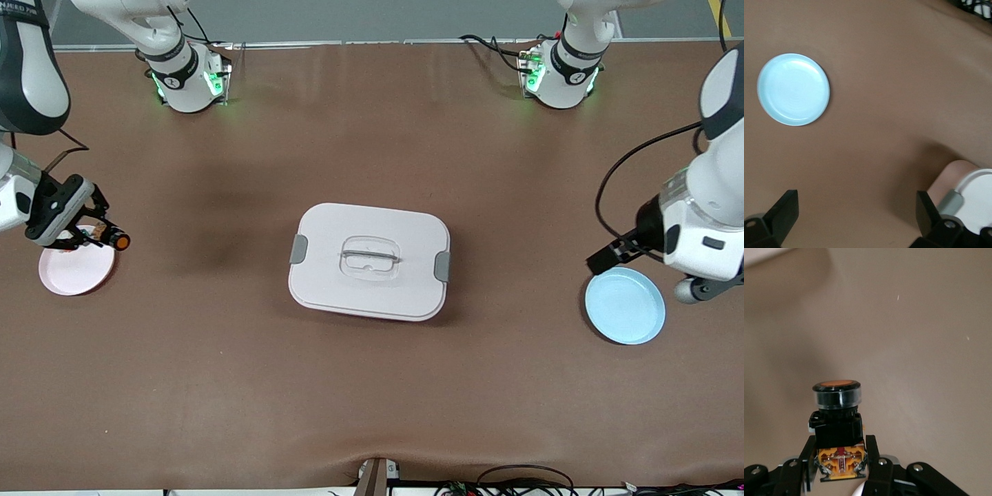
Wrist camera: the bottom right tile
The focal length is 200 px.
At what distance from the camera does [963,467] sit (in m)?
0.40

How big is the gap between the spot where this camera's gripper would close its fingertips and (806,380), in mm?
268

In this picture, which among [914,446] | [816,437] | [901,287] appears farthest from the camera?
[901,287]

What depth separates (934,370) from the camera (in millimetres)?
416

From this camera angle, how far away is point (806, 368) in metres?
0.41

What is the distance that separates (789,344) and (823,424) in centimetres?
32.5

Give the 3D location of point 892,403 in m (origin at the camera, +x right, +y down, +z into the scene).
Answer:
(0.048, 0.064, 0.408)

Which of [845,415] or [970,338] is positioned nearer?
[845,415]

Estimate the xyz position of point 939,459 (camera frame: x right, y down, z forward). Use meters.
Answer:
(0.141, 0.175, 0.402)

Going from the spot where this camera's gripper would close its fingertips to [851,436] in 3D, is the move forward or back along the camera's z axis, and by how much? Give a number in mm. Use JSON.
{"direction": "back", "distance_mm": 30}

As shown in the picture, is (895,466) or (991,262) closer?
(895,466)

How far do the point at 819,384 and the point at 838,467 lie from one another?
5.8 cm

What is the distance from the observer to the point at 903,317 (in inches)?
16.67

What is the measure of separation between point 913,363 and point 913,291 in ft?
0.51

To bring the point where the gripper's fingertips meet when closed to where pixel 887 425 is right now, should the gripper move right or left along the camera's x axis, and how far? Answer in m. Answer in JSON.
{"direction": "right", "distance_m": 0.061}

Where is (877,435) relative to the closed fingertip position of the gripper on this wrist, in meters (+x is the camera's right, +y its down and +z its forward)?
(0.040, 0.067, 0.240)

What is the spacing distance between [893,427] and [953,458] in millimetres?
133

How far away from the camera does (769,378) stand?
0.40 metres

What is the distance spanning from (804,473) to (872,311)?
36.0 centimetres

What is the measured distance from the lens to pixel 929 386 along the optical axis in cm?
41.3

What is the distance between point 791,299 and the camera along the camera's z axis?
419 mm

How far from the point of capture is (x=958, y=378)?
417mm

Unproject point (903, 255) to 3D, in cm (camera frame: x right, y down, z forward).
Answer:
(7.6, -25.0, 43.5)

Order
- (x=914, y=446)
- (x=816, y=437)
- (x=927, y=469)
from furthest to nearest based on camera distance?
(x=914, y=446) → (x=816, y=437) → (x=927, y=469)

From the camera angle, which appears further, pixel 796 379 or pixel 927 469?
pixel 796 379

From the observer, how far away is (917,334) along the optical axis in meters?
0.42

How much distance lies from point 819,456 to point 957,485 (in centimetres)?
37.8
